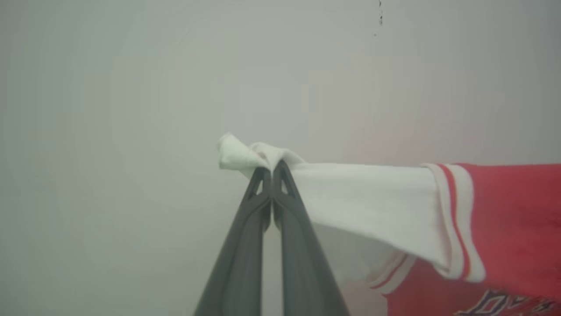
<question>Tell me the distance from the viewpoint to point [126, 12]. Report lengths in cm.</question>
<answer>29.8</answer>
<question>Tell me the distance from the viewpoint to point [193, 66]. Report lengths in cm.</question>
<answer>32.3</answer>
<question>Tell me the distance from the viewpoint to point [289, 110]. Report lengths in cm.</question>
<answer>34.9</answer>
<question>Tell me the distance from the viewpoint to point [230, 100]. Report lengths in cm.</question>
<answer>33.8</answer>
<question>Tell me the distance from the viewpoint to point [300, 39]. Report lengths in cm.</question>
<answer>32.5</answer>
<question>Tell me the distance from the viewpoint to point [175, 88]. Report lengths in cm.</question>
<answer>32.7</answer>
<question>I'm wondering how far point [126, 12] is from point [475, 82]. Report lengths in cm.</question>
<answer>51.2</answer>
